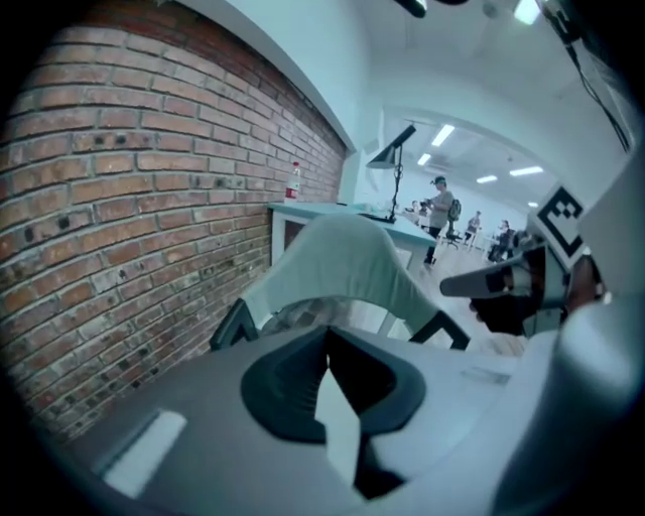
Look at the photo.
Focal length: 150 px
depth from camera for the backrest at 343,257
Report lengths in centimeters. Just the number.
45.2
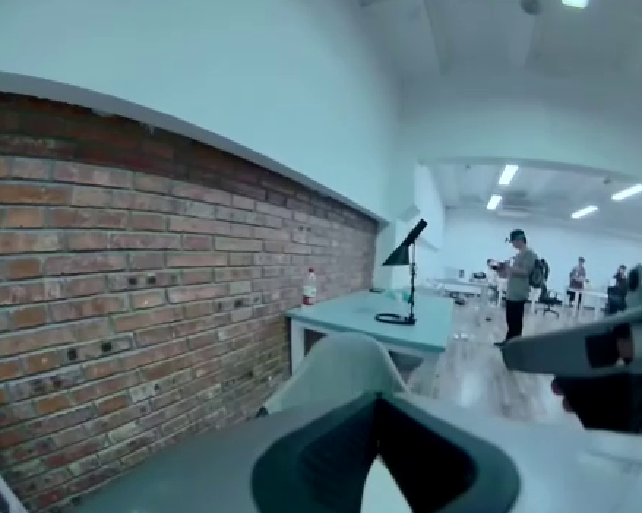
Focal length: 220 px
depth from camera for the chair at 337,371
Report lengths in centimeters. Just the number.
70.1
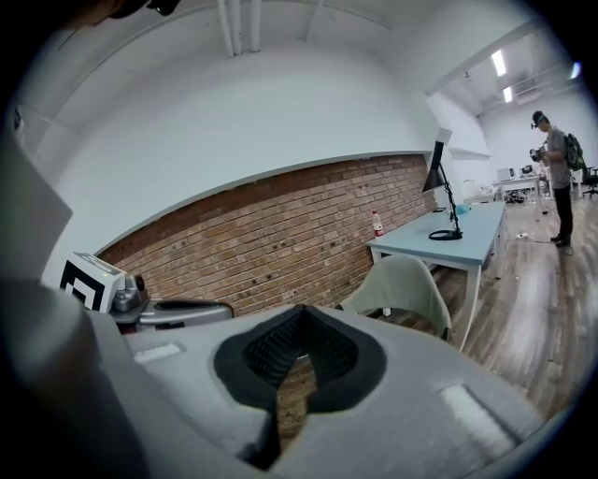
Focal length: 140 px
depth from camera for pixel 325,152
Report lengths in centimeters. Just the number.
85.9
